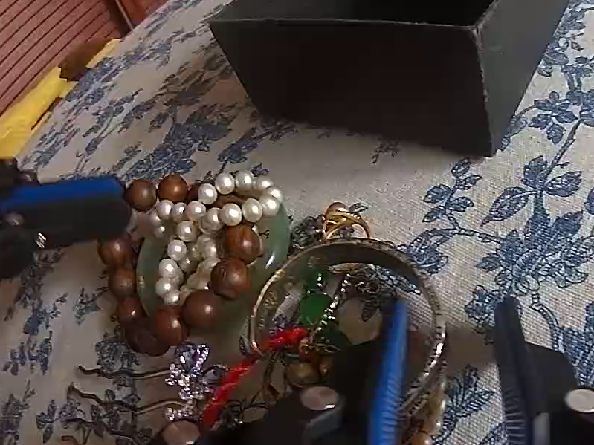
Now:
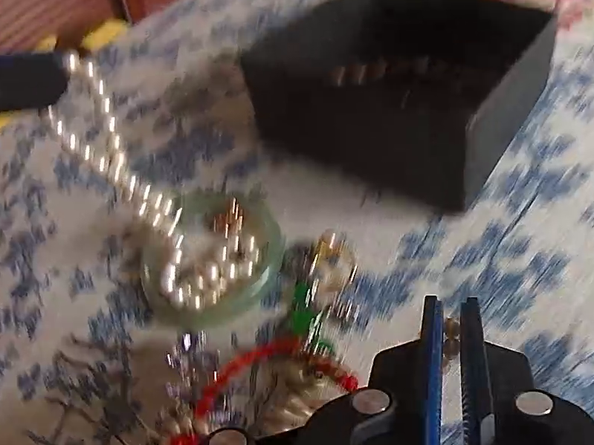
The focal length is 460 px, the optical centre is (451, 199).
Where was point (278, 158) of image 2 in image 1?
[277, 131]
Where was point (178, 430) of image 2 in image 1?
out of view
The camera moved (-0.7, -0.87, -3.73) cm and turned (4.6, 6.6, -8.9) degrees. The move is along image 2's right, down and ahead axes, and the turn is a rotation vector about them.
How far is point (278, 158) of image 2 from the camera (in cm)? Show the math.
Match in image 1: (277, 131)
Lens distortion: too large to triangulate
Depth by eye ≈ 23.4 cm
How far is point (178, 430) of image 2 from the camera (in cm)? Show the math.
Match in image 1: out of view, so can't triangulate
Depth by eye ≈ 11.9 cm
